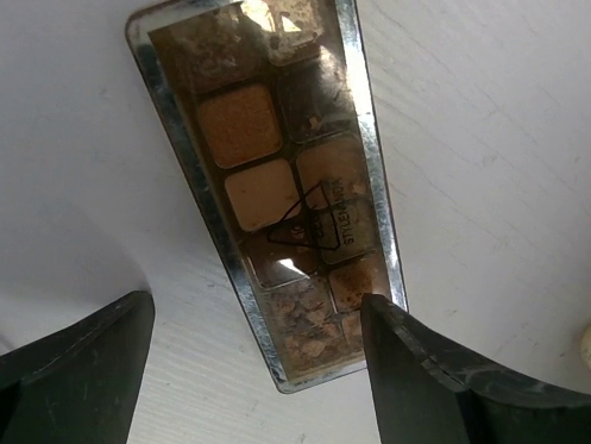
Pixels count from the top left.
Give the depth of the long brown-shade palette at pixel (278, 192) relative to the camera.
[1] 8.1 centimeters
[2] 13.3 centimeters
2
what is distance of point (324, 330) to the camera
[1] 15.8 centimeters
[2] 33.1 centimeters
1
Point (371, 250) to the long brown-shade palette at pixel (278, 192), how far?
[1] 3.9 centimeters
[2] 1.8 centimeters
1
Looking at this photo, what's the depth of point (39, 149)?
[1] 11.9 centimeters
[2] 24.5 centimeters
1
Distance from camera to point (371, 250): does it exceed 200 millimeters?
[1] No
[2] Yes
1
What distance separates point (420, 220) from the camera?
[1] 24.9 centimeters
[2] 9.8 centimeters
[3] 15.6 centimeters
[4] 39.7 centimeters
3
